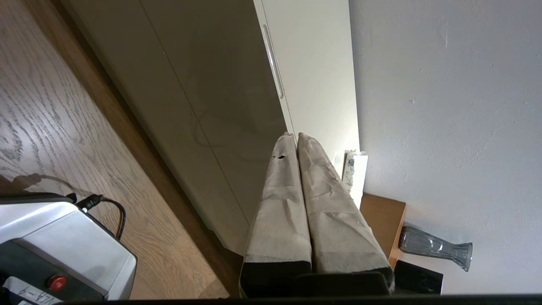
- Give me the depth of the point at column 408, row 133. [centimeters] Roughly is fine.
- approximately 75 cm
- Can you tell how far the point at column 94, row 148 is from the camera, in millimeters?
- approximately 759 mm
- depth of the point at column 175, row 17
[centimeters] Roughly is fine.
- approximately 45 cm
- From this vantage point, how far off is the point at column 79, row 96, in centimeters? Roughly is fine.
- approximately 71 cm
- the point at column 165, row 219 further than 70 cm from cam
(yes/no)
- yes
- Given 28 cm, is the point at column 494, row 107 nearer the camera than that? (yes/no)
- no
